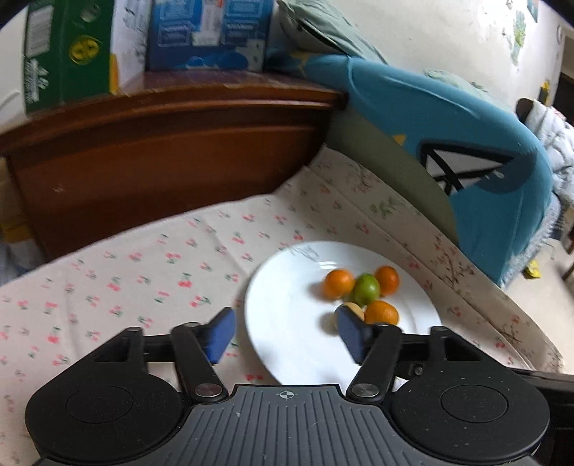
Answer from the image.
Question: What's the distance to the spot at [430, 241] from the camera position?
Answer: 10.8in.

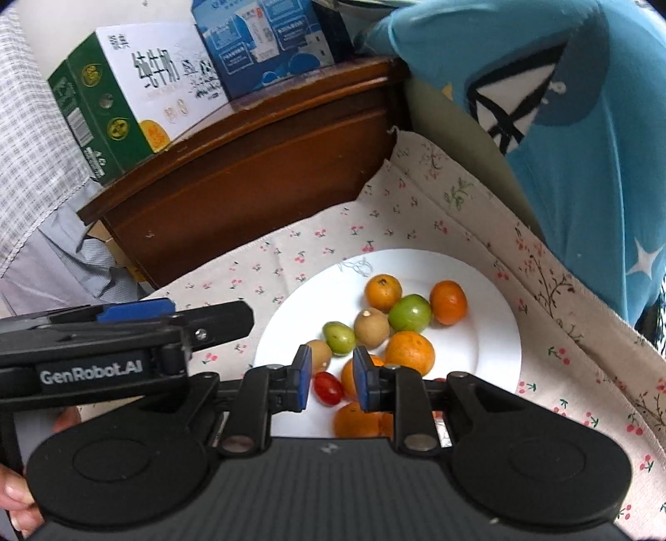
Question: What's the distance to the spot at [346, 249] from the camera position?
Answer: 13.3in.

